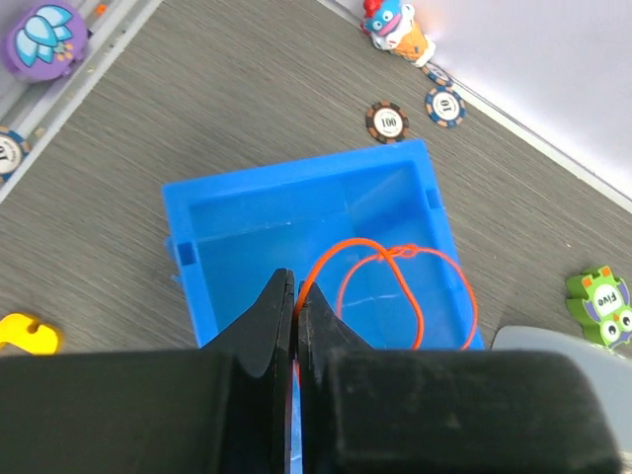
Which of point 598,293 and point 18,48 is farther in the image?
point 598,293

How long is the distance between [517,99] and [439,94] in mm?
79

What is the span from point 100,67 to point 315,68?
0.572 feet

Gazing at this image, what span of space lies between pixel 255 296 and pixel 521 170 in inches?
11.14

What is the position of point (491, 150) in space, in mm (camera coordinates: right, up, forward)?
(166, 82, 408)

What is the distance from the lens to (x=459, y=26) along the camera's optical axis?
371mm

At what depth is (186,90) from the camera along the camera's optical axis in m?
0.337

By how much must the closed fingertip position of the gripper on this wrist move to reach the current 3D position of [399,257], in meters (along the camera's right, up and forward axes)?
(0.062, 0.005, 0.137)

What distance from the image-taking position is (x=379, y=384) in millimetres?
35

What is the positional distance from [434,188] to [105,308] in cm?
23.4

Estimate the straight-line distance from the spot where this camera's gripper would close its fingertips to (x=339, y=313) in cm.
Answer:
18.5

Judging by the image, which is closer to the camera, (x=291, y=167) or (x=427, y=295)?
(x=291, y=167)

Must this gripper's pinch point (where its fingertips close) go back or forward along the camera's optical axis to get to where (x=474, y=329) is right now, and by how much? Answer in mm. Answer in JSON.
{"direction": "forward", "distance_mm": 90}

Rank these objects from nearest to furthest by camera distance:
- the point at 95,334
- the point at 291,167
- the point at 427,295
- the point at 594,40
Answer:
the point at 291,167 → the point at 427,295 → the point at 95,334 → the point at 594,40

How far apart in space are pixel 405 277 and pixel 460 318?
0.054 m

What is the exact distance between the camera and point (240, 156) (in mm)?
339

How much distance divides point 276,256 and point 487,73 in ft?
0.872

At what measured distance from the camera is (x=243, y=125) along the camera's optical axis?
1.132ft

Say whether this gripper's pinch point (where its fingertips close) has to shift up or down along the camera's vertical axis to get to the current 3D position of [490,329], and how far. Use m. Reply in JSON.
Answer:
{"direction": "down", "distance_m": 0.061}

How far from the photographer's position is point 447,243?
247mm

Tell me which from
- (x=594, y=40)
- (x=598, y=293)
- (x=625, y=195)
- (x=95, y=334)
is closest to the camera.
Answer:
(x=95, y=334)

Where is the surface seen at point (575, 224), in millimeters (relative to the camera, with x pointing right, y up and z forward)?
(252, 12, 418)

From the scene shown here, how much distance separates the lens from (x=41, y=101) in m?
0.318

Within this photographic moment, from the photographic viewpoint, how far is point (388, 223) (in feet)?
0.958

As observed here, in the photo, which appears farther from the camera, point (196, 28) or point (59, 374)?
point (196, 28)

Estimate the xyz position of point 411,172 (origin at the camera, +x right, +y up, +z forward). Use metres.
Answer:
(0.056, 0.038, 0.255)

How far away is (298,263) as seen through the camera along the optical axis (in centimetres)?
33.0
